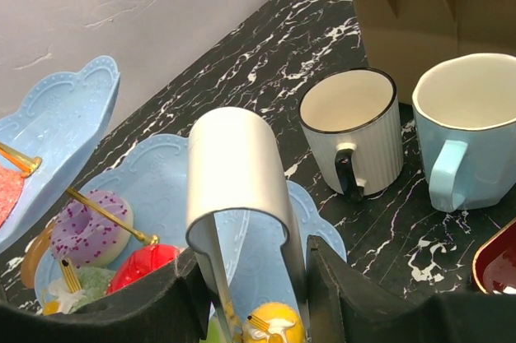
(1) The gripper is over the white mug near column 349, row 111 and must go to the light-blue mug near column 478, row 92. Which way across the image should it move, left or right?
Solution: Right.
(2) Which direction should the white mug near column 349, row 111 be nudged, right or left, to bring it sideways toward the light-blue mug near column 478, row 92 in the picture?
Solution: Right.
